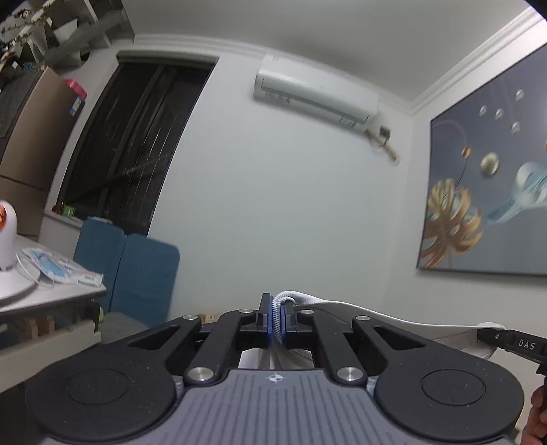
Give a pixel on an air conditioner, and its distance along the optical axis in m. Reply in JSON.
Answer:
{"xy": [316, 91], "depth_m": 1.461}

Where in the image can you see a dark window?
(133, 144)

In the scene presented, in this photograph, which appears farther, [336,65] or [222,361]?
[336,65]

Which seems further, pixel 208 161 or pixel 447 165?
pixel 208 161

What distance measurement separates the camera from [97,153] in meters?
1.54

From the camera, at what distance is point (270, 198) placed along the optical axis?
5.193ft

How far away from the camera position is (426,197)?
140.0 centimetres

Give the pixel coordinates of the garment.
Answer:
(402, 323)

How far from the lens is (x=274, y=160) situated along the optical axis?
1.60m

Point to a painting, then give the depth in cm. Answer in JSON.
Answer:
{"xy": [485, 202], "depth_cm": 88.3}

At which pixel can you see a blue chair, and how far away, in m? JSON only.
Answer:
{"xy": [137, 270], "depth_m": 1.365}

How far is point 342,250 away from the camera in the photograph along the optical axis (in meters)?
1.61

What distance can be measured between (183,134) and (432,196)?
1649mm

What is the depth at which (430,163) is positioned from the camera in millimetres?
1376

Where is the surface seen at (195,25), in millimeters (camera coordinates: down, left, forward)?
(-1670, 650, 1405)

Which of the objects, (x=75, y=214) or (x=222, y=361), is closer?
(x=222, y=361)

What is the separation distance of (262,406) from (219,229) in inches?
60.15

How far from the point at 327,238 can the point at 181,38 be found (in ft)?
6.61

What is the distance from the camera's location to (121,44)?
1505 mm

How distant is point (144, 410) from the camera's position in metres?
0.04

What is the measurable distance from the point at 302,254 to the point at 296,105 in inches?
40.40

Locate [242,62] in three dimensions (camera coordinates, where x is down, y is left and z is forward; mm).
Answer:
(-1341, 269, 1617)

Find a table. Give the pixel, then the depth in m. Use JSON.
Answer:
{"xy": [65, 294], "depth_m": 0.502}
